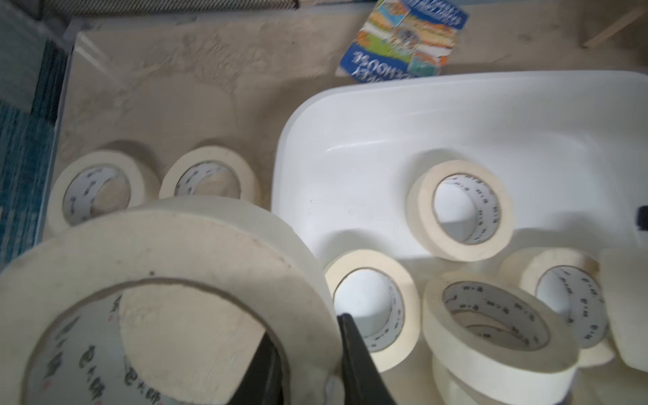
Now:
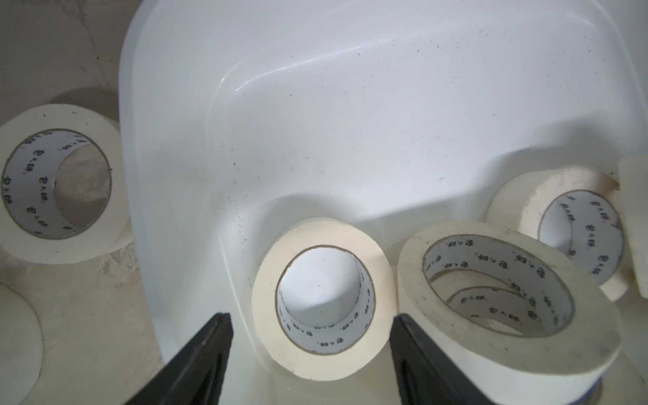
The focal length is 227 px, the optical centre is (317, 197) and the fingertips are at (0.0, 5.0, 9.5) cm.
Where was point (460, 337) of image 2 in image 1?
[467, 341]
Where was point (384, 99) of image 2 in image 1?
[423, 176]
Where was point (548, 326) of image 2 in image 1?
[531, 347]
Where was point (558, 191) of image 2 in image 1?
[551, 263]
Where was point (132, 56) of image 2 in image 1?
[288, 135]
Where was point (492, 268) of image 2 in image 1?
[497, 313]
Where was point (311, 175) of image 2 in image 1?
[364, 219]
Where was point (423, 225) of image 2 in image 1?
[444, 270]
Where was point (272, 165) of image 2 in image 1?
[337, 206]
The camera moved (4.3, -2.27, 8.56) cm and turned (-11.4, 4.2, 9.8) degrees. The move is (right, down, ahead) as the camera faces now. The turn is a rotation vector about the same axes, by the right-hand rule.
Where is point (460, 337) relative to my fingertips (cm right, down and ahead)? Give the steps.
Same point in image 1: (467, 341)
Lens distortion: small
With the camera's turn undone = (467, 341) rotated by (11.4, -4.2, -9.8) degrees = (449, 258)
Shift in y = 258 - 337 = -79 px
Pixels from centre = 258 - 197 = 61 px
Depth = (focal length * move down - pixels from centre * move ahead) / shift = (227 * (-2.27) - 61 * 8.56) / (-79) = (-515.29 - 522.16) / (-79) = -1037.45 / (-79) = 13.1 cm
Right of the camera ≈ 8.3 cm
Down from the camera ≈ 7.5 cm
From the fingertips = (right, down, depth) - fingertips = (8.3, 7.5, 13.1) - (0.0, 5.0, 9.5) = (8.3, 2.5, 3.6) cm
Would closing now pinch that exact spot? no
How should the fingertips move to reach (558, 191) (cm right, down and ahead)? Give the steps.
Same point in image 1: (551, 263)
Lens distortion: small
With the camera's turn undone = (551, 263) rotated by (11.4, -4.2, -9.8) degrees = (518, 178)
Shift in x = 518 - 558 = -40 px
Pixels from centre = 518 - 317 = 201 px
Depth = (focal length * move right - pixels from centre * move ahead) / shift = (227 * 4.3 - 201 * 8.56) / (-40) = (976.1 - 1720.56) / (-40) = -744.46 / (-40) = 18.6 cm
Right of the camera = (x - centre x) * depth / focal length = (558 - 317) * 18.6 / 227 = 19.7 cm
Down from the camera = (y - centre y) * depth / focal length = (191 - 197) * 18.6 / 227 = -0.5 cm
From the fingertips = (right, down, depth) - fingertips = (19.7, -0.5, 18.6) - (0.0, 5.0, 9.5) = (19.7, -5.5, 9.1) cm
Would closing now pinch that exact spot? no
